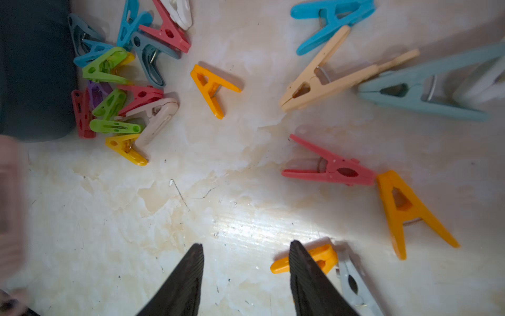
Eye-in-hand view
If motion from the orange clothespin at (323, 253)'s position to the yellow clothespin at (413, 210)'s position continued one more equal step, would it end up to the left or right of the yellow clothespin at (413, 210)?
[A] right
[B] left
A

In a pixel editor, which arrow, left or right, would you hold to drag a marker placed on the yellow clothespin at (413, 210) over to the beige clothespin at (307, 90)?
[A] right
[B] left
B

Annotating this image, I draw a line starting at the orange clothespin at (323, 253) and ending at the gripper. Does it head right or left?
[A] left
[B] right
A

Fill the blank with left or right so the sentence is incorrect for the camera view: 'The gripper is not to the ___ of the beige clothespin at (307, 90).'
[A] left
[B] right
A

